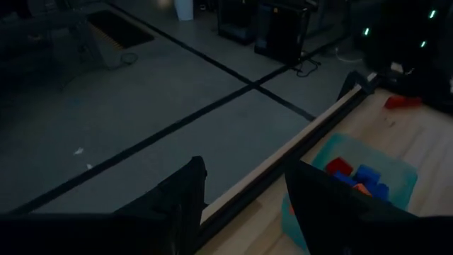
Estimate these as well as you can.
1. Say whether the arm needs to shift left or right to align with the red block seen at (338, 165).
right
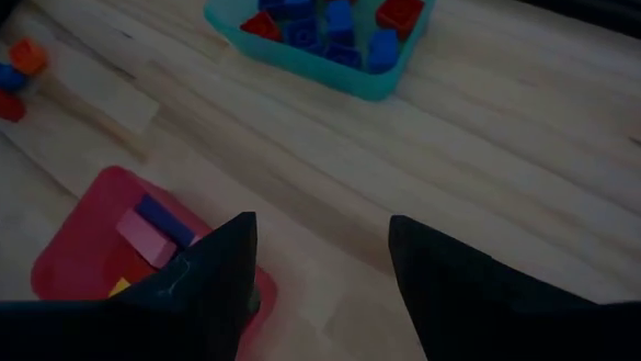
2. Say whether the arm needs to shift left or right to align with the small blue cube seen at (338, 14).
right
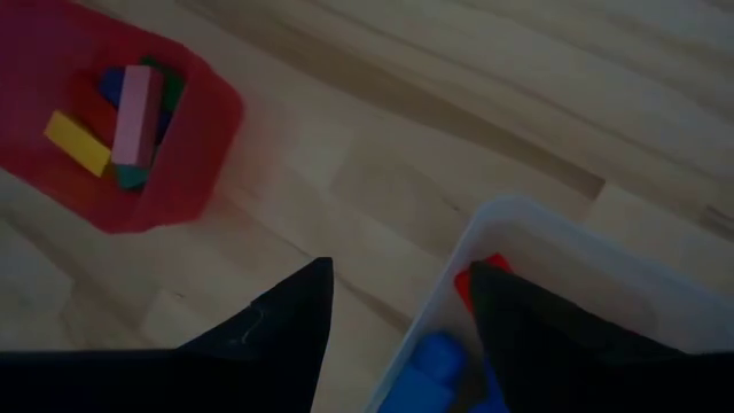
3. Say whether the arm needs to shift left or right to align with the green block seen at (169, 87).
left
